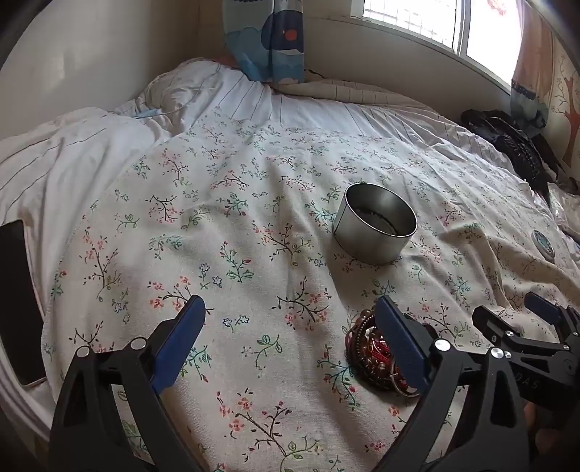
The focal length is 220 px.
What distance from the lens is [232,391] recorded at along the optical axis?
0.449ft

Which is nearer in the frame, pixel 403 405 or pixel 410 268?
pixel 403 405

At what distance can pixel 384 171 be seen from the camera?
39.9cm

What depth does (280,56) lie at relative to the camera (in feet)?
2.279

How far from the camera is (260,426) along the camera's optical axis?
117 mm

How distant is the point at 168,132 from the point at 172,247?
383 mm

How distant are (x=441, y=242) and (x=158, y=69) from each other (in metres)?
1.055

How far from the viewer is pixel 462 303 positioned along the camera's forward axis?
21.5 cm

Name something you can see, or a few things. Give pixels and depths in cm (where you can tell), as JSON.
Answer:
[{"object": "dark phone", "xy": [18, 301]}, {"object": "round open metal tin", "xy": [375, 227]}, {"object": "floral bedspread", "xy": [254, 236], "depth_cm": 26.2}, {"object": "blue curtain", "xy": [265, 40]}]

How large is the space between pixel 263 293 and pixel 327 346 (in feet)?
0.276

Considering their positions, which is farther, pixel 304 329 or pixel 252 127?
pixel 252 127

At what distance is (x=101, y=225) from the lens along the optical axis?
0.181 m

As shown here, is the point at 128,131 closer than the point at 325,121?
Yes

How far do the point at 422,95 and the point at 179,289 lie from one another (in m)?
1.288

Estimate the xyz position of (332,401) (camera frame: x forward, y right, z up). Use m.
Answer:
(0.132, 0.034, -0.123)

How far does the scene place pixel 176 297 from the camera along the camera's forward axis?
0.163 metres

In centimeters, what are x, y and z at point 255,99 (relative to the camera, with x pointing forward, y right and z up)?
(64.0, -10.8, 45.6)

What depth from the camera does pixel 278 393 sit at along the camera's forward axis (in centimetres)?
14.2
